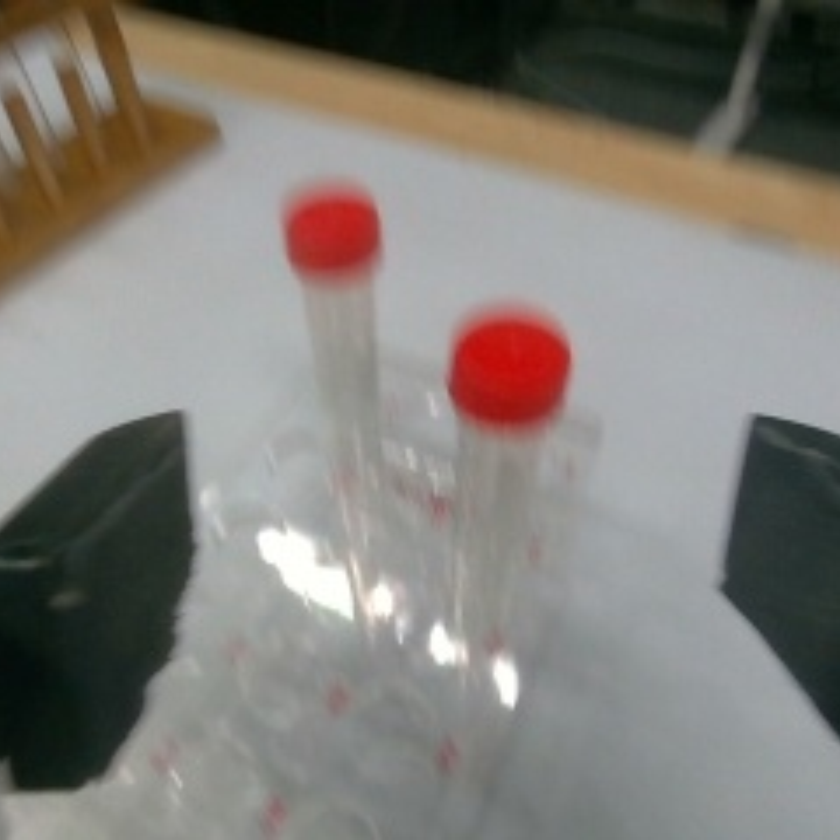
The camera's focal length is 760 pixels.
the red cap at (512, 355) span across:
0.8 inches
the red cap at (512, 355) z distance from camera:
5.1 inches
